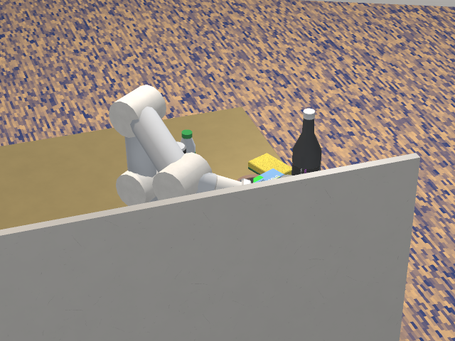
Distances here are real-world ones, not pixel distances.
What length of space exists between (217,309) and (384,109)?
8.904ft

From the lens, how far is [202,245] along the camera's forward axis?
2.374 meters

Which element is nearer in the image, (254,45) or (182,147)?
(182,147)

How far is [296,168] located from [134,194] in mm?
429

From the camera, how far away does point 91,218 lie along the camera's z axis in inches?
88.40

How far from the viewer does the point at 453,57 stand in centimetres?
547.7

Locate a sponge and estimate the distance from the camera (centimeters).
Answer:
(267, 164), 320.1 centimeters

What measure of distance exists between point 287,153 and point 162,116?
192.5cm

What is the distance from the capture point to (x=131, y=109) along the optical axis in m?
2.739

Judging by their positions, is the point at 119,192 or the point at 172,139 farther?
the point at 119,192

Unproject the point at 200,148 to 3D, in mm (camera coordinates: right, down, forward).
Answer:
(-78, -66, 3325)

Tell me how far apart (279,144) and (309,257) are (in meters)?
2.289

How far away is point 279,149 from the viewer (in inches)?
186.08

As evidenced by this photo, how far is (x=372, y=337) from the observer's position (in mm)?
2690

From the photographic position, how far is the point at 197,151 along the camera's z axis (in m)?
3.307

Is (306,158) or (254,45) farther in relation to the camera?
(254,45)

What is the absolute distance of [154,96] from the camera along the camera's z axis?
9.158 feet

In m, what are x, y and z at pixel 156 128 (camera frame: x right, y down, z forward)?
(-0.170, -0.099, 2.705)
